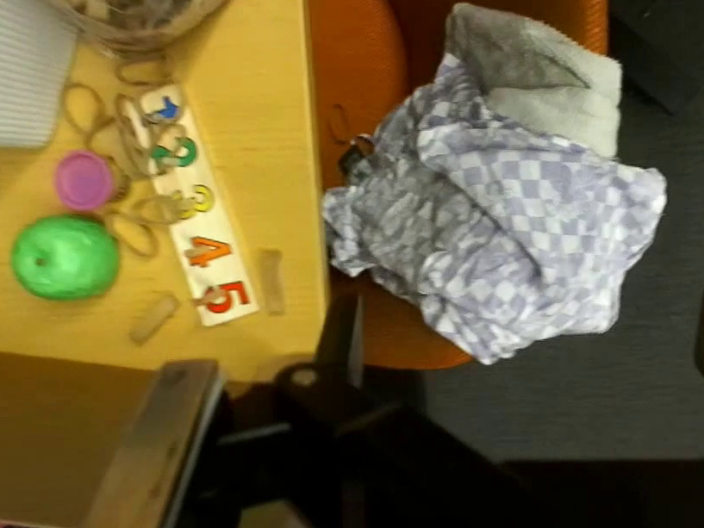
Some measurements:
Query: How far should the jaws open to grab the purple lid at x=83, y=176? A rough figure will do. Say it as you would aloud.
Result: forty-seven millimetres
Query: Can you measure the numbered peg board at x=202, y=233 to the purple lid at x=83, y=176? A rough figure will do. Say it as you would aloud.
Result: one hundred six millimetres
